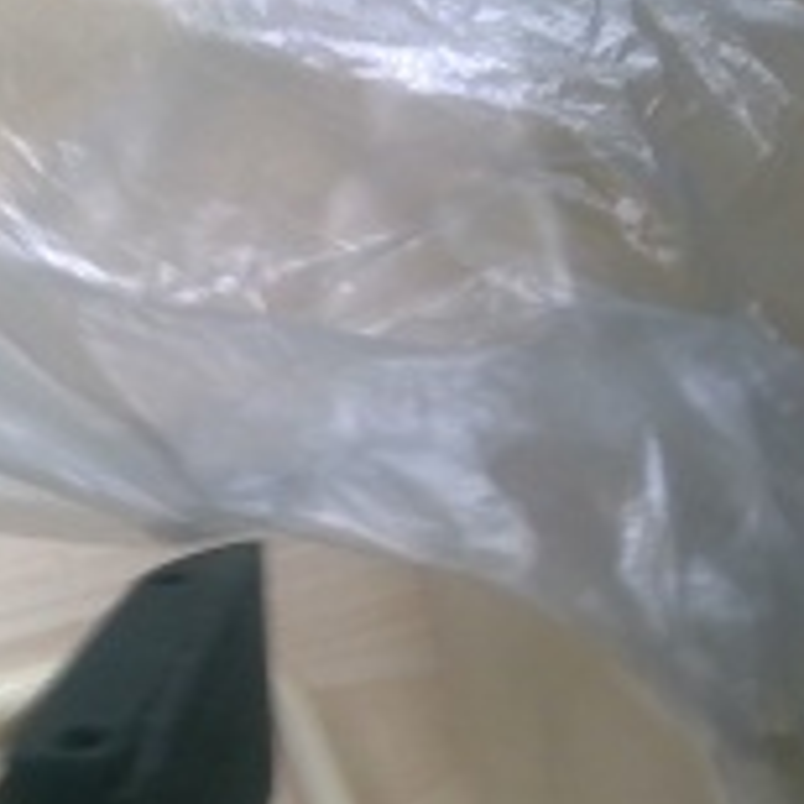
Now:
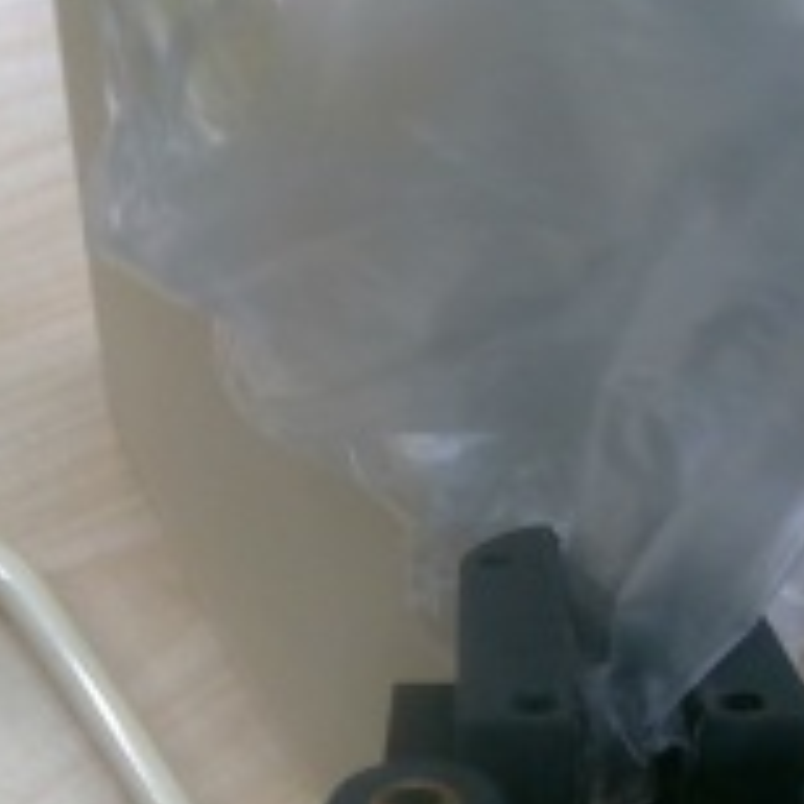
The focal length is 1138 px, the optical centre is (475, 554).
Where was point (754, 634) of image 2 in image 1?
on the gripper
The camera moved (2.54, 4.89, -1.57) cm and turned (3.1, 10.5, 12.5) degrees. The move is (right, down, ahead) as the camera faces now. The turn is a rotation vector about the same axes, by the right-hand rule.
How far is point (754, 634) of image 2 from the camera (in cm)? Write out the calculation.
Match in image 1: it moves with the camera, so can't triangulate
Depth ~ 9.3 cm
